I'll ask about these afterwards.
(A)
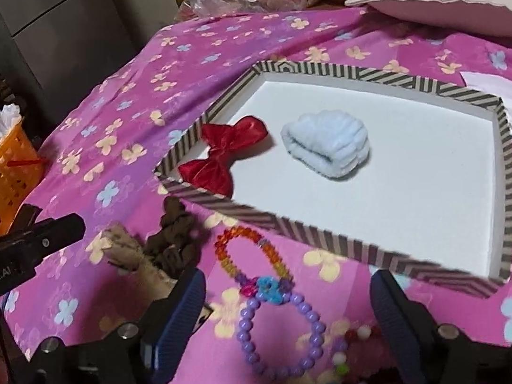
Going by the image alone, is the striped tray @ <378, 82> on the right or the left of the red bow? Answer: Right.
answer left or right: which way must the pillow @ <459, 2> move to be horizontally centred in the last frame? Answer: Left.
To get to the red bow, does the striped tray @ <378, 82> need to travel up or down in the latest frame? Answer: Down.
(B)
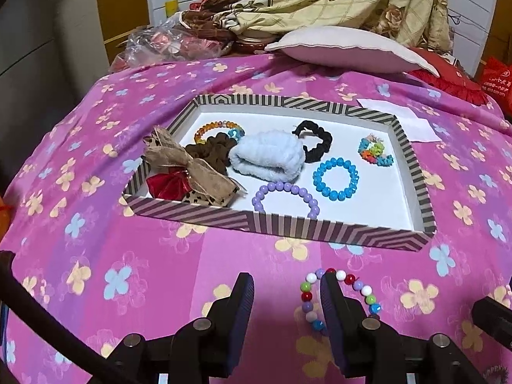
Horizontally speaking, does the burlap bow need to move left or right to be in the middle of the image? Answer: Right.
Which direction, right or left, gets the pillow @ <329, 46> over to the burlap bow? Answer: Left.
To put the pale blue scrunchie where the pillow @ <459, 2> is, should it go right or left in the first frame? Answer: Right.
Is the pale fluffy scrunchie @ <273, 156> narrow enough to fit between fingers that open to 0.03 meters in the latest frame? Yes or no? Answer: No.
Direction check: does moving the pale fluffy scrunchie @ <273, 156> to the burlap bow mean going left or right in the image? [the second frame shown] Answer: Left.
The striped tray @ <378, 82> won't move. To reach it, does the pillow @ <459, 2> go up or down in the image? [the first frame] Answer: Down.
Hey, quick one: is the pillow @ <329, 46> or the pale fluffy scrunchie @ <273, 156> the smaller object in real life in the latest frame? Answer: The pale fluffy scrunchie.
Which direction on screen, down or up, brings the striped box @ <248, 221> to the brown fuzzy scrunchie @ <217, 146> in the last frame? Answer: Up.
